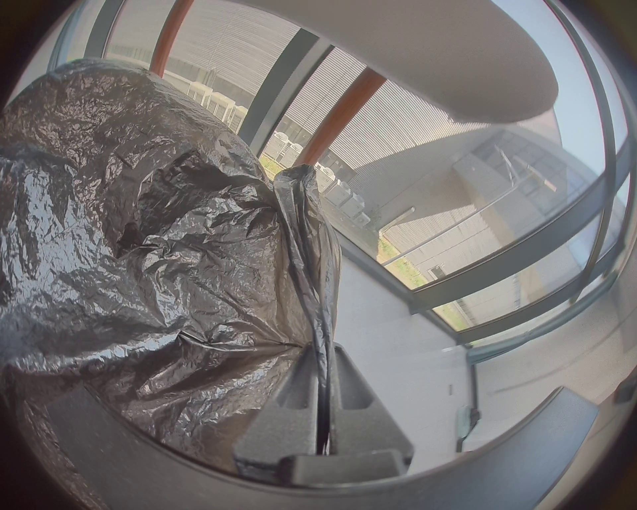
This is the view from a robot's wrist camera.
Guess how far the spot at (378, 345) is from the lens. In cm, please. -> 85 cm, roughly.
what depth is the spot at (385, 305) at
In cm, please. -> The depth is 106 cm.
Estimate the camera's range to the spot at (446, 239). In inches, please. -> 35 in from the camera.
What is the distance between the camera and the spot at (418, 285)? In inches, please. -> I'd estimate 49 in.
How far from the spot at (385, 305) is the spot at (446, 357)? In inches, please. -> Estimated: 51 in.
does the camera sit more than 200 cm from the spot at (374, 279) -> no
